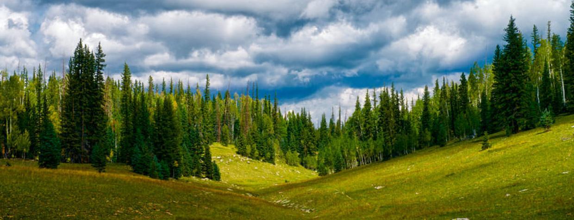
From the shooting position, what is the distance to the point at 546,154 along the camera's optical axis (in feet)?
114

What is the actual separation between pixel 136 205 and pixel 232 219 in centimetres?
833

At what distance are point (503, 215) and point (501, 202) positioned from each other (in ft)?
14.8

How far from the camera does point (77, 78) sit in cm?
7762

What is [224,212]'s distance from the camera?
3162 centimetres

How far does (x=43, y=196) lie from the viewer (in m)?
24.7

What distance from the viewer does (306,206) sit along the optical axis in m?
42.2

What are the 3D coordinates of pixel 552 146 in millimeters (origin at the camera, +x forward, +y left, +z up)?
(37062, -30905, -4250)

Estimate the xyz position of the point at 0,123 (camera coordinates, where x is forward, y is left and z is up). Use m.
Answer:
(73.88, 66.32, -3.22)

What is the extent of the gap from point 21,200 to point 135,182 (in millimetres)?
17609

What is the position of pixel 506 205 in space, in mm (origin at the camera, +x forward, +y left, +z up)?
(20734, -14250, -6230)

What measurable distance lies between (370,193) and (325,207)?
8200mm

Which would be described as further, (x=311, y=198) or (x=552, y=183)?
(x=311, y=198)

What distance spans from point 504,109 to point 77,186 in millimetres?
75618

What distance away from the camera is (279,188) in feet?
241

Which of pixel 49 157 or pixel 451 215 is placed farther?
pixel 49 157

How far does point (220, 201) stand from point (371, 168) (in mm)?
49217

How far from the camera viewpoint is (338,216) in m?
30.4

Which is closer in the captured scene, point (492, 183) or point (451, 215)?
point (451, 215)

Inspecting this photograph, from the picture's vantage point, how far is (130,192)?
32875mm

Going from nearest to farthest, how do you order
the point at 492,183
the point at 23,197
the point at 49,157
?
the point at 23,197 → the point at 492,183 → the point at 49,157

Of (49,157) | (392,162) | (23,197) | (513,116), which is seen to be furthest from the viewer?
(392,162)

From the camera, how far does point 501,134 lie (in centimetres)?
7006
